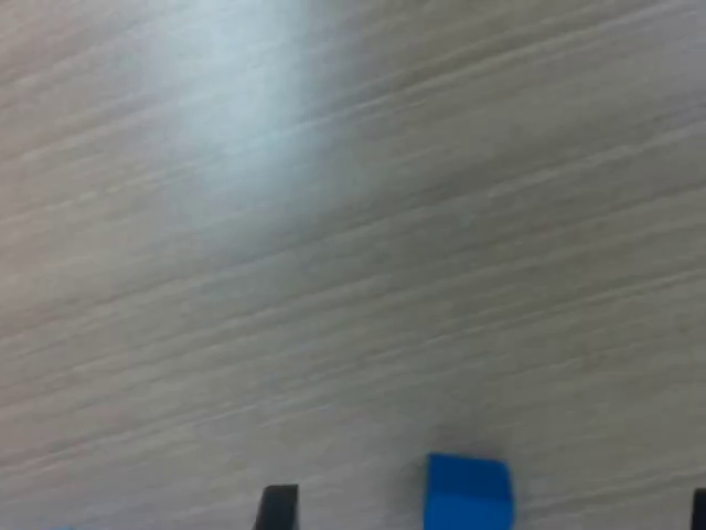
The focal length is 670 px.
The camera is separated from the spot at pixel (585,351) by 21.3 centimeters.
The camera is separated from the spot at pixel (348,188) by 21.6 centimeters.
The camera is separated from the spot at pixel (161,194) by 22.5 centimeters.
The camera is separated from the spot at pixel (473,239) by 21.2 centimeters.
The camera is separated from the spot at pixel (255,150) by 21.8 centimeters.
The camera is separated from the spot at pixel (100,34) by 22.0 centimeters.
